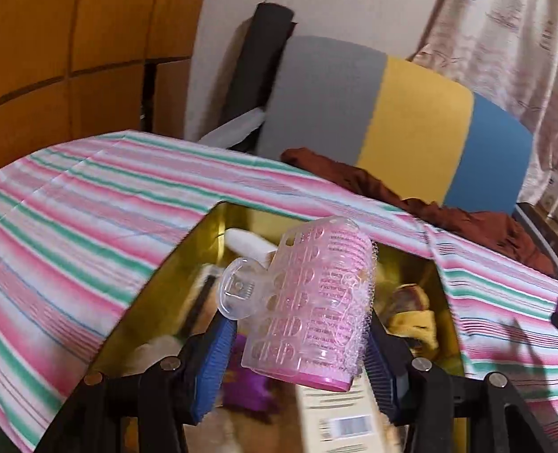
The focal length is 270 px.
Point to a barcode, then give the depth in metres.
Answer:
(341, 425), 0.128 metres

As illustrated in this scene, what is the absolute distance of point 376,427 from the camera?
12.7 cm

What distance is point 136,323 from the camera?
0.19 m

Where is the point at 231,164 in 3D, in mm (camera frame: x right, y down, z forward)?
(-91, -119, 511)

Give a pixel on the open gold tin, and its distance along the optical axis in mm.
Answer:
(158,296), 219 mm

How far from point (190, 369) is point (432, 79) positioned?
3.684 ft

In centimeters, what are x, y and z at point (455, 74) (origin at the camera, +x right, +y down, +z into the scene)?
(76.6, -68.9, 88.7)

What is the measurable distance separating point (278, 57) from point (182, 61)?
18.71 inches

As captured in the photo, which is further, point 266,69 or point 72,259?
point 266,69

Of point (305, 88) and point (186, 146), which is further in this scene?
point (305, 88)

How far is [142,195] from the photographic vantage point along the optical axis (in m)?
0.39

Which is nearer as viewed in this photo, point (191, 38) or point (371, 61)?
point (371, 61)

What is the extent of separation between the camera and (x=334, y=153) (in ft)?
3.16

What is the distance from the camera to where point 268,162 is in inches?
20.97

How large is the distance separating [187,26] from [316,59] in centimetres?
64.9

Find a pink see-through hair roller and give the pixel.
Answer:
(310, 309)

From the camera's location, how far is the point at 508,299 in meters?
0.34

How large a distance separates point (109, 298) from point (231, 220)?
17.0 cm

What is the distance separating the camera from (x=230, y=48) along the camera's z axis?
110.4cm

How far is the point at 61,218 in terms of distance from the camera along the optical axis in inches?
12.17
